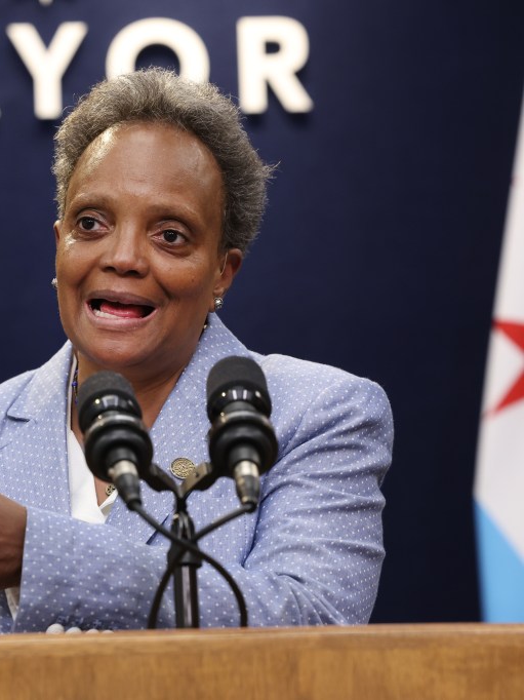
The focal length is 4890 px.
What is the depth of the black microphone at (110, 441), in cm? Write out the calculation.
Edge pixels: (90, 376), (134, 509)
Actual size parallel to the image plane: about 9.8 cm
Apparent size = sqrt((134 - 90)^2 + (509 - 376)^2) = 140 px
Depth = focal length * actual size / apparent size = 4890 * 9.8 / 140 = 342.3 cm
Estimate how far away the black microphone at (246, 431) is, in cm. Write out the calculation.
Edge pixels: (239, 356), (245, 505)
Actual size parallel to the image plane: about 10.5 cm
Apparent size = sqrt((245 - 239)^2 + (505 - 356)^2) = 149 px
Depth = focal length * actual size / apparent size = 4890 * 10.5 / 149 = 344.6 cm
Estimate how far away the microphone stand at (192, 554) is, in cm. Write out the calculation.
Edge pixels: (199, 467), (198, 627)
Actual size parallel to the image plane: about 11.3 cm
Apparent size = sqrt((199 - 198)^2 + (627 - 467)^2) = 160 px
Depth = focal length * actual size / apparent size = 4890 * 11.3 / 160 = 345.4 cm
